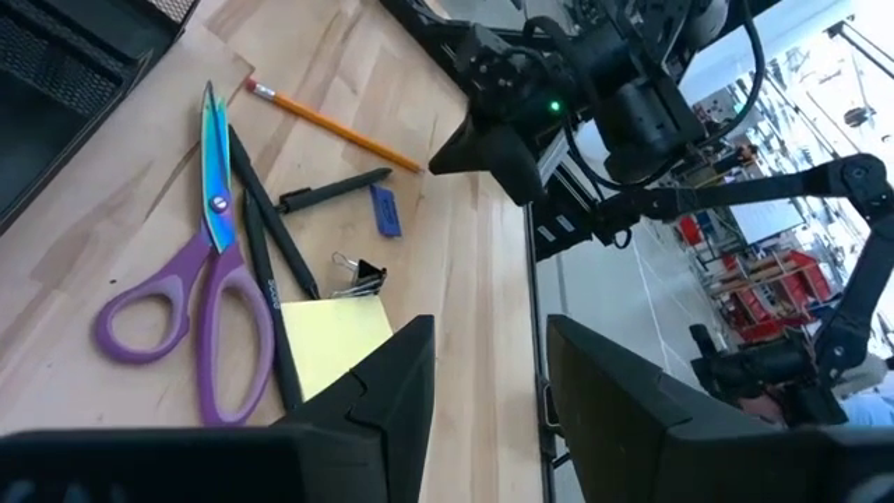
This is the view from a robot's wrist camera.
1. Which is nearer the right edge of the frame, the black binder clip near (358, 274) or the purple-handled scissors near (210, 302)?
The black binder clip
2. Which direction should the purple-handled scissors near (210, 302) be nudged, right or left, to bring it sideways toward the black binder clip near (358, 274) in the picture?
Right
